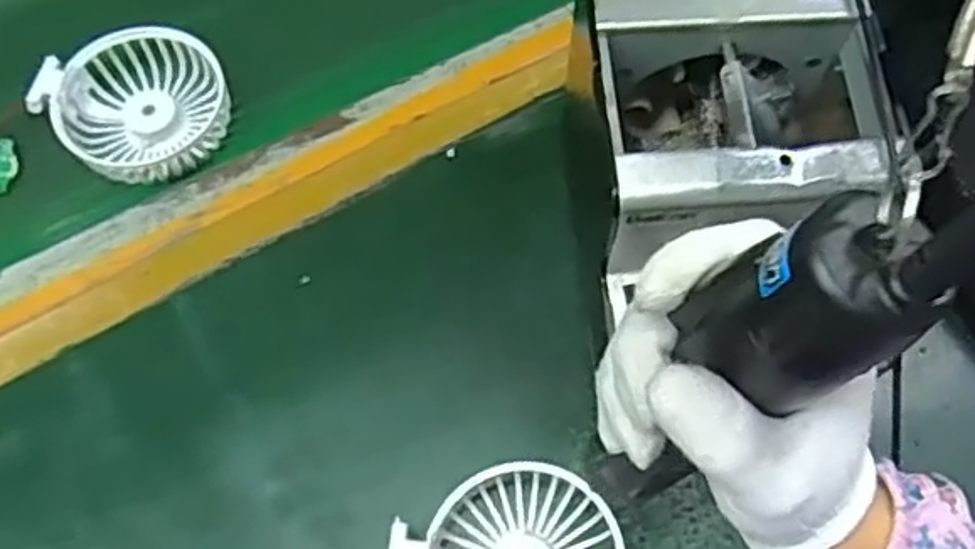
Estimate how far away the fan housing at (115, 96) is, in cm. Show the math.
Edges: (24, 107), (232, 107)
Actual span ≈ 11.5 cm
Span in pixels = 232 - 24 = 208 px
Focal length ≈ 950 px
Depth = focal length * actual span / span in pixels = 950 * 11.5 / 208 = 52.5 cm
